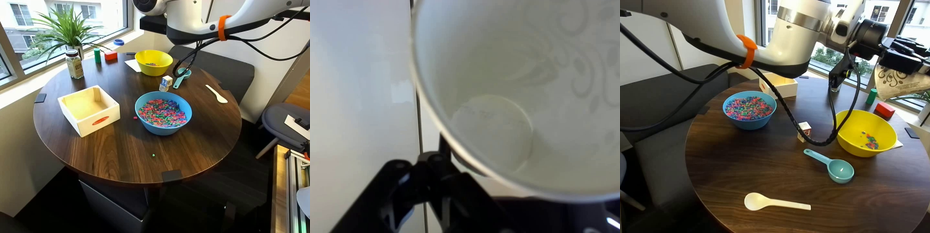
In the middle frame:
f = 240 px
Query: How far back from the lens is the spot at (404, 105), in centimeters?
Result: 135.1 cm
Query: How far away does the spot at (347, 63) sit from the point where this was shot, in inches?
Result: 49.2 in
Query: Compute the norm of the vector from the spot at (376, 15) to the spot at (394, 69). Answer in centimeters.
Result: 29.6 cm
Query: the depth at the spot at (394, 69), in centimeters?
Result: 130.6 cm
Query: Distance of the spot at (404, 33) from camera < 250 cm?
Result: yes
